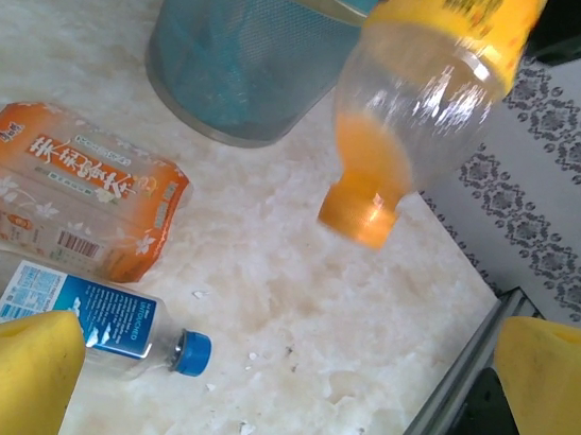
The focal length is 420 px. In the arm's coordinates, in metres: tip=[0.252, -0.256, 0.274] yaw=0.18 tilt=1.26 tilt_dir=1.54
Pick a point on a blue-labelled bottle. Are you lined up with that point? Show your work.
Blue-labelled bottle: pixel (91, 313)
Where the gripper would land if lowered vertically: below the image
Offset right in the image ≈ -0.020 m
Offset up in the image ≈ 0.080 m
Image right, in the arm's axes = (cos(yaw), sin(yaw)) = (cos(0.18), sin(0.18)) = (0.984, 0.179)
Image up, in the arm's axes = (-sin(yaw), cos(yaw)) = (-0.179, 0.984)
Move = offset right × image right + offset up × image up = -0.020 × (0.984, 0.179) + 0.080 × (-0.179, 0.984) = (-0.034, 0.075) m
Target = tip + move = (0.252, -0.256) + (-0.034, 0.075) = (0.218, -0.181) m
Length of the move = √((-0.034)² + 0.075²) = 0.082 m
Lined up (within 0.02 m)? 0.082 ≥ 0.02, so no
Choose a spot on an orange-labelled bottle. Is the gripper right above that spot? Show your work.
Orange-labelled bottle: pixel (70, 191)
Where the gripper would land if lowered vertically: below the image
Offset right in the image ≈ -0.060 m
Offset up in the image ≈ 0.148 m
Image right, in the arm's axes = (cos(yaw), sin(yaw)) = (cos(0.18), sin(0.18)) = (0.984, 0.179)
Image up, in the arm's axes = (-sin(yaw), cos(yaw)) = (-0.179, 0.984)
Move = offset right × image right + offset up × image up = -0.060 × (0.984, 0.179) + 0.148 × (-0.179, 0.984) = (-0.086, 0.135) m
Target = tip + move = (0.252, -0.256) + (-0.086, 0.135) = (0.166, -0.121) m
Length of the move = √((-0.086)² + 0.135²) = 0.160 m
Lined up (within 0.02 m)? 0.160 ≥ 0.02, so no
